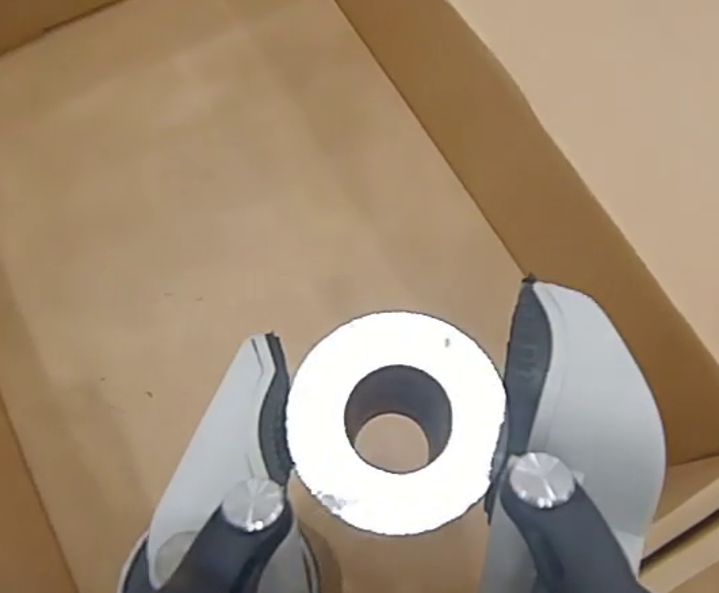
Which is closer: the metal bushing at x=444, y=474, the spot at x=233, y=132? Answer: The metal bushing at x=444, y=474, I think.
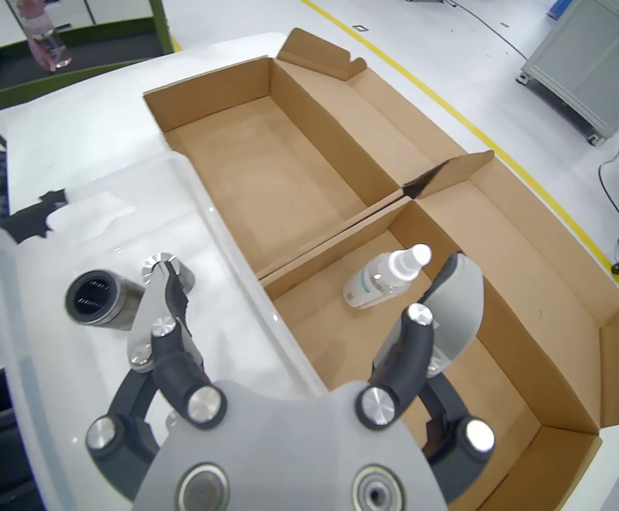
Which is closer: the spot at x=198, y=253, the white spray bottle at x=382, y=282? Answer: The white spray bottle at x=382, y=282, I think.
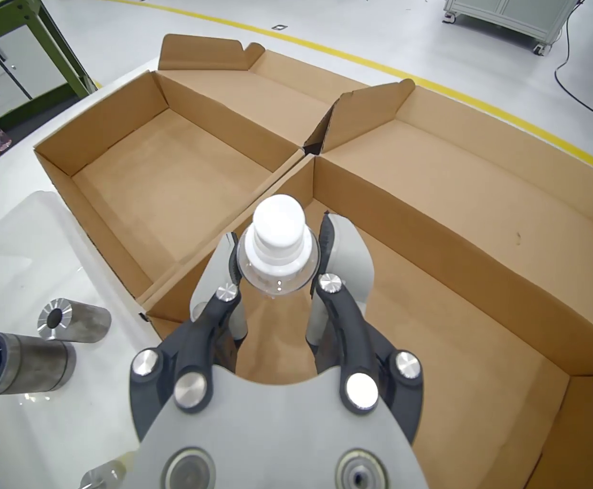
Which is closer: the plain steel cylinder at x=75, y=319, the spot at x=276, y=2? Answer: The plain steel cylinder at x=75, y=319, I think.
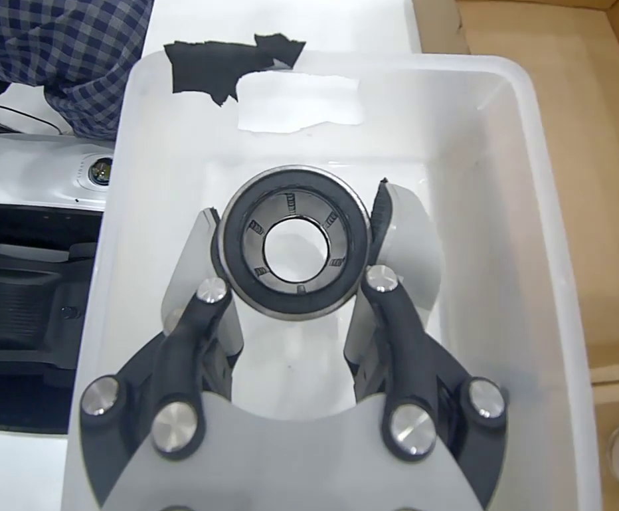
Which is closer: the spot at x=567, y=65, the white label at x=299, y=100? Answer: The white label at x=299, y=100, I think.
